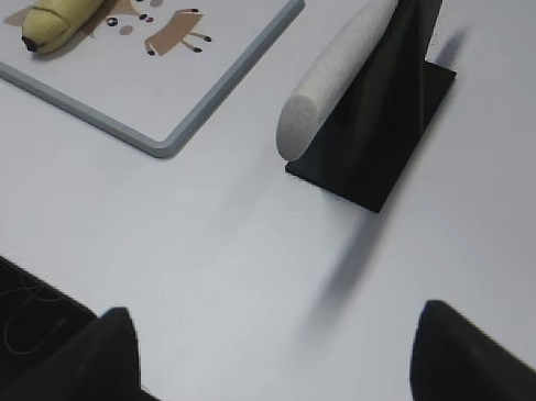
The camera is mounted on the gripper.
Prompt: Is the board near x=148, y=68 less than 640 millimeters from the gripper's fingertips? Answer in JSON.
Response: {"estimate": true}

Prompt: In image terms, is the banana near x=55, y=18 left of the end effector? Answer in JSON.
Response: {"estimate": true}

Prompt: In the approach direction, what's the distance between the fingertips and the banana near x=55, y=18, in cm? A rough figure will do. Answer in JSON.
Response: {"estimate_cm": 37}

